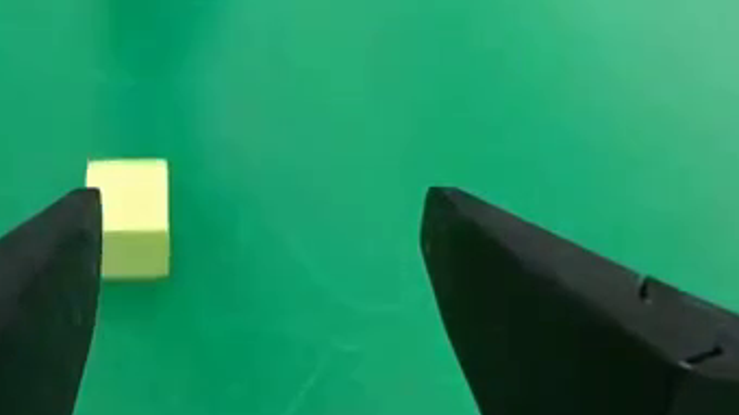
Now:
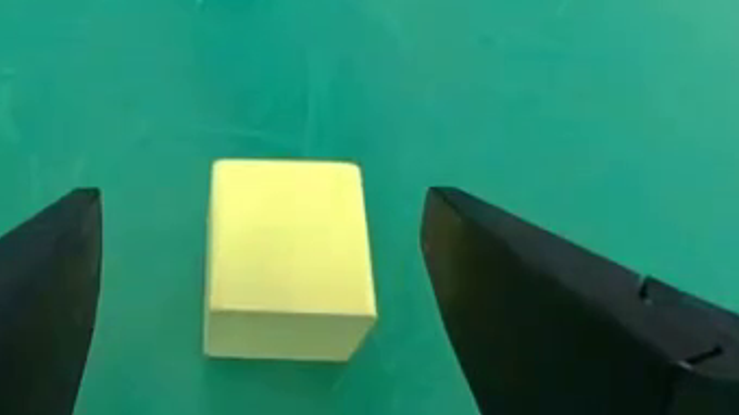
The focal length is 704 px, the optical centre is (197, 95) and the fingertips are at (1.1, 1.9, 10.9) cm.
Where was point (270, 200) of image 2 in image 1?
[116, 179]
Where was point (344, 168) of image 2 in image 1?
[157, 162]
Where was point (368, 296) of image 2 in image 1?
[164, 221]
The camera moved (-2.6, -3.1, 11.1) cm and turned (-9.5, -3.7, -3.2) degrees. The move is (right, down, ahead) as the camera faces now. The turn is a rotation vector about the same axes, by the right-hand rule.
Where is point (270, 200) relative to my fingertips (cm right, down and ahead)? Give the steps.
Match in image 1: (116, 179)
Lens distortion: small
Corrected for the turn = (116, 179) rotated by (9.5, 3.7, 3.2) degrees = (161, 58)
Disparity in y = 58 - 200 = -142 px
Pixels from centre = 58 - 95 = -37 px
Depth = (focal length · move down - pixels from centre · move ahead) / disparity = (704 · (-3.1) - (-37) · 11.1) / (-142) = (-2182.4 - (-410.7)) / (-142) = -1771.7 / (-142) = 12.5 cm
Right of the camera = (x - centre x) · depth / focal length = (270 - 197) · 12.5 / 704 = 1.3 cm
Down from the camera = (y - centre y) · depth / focal length = (200 - 95) · 12.5 / 704 = 1.9 cm
From the fingertips = (right, down, depth) - fingertips = (1.3, 1.9, 12.5) - (1.1, 1.9, 10.9) = (0.2, 0.0, 1.6) cm
Is that point where the fingertips would close? maybe
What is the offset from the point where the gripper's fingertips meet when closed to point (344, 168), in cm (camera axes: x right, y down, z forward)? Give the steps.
Match in image 1: (157, 162)
Lens distortion: small
Corrected for the turn = (157, 162) rotated by (9.5, 3.7, 3.2) degrees = (202, 44)
Disparity in x = 202 - 344 = -142 px
Pixels from centre = 202 - 197 = 5 px
Depth = (focal length · move right - pixels from centre · move ahead) / disparity = (704 · (-2.6) - 5 · 11.1) / (-142) = (-1830.4 - 55.5) / (-142) = -1885.9 / (-142) = 13.3 cm
Right of the camera = (x - centre x) · depth / focal length = (344 - 197) · 13.3 / 704 = 2.8 cm
Down from the camera = (y - centre y) · depth / focal length = (168 - 95) · 13.3 / 704 = 1.4 cm
From the fingertips = (right, down, depth) - fingertips = (2.8, 1.4, 13.3) - (1.1, 1.9, 10.9) = (1.7, -0.5, 2.4) cm
Is that point where the fingertips would close? no
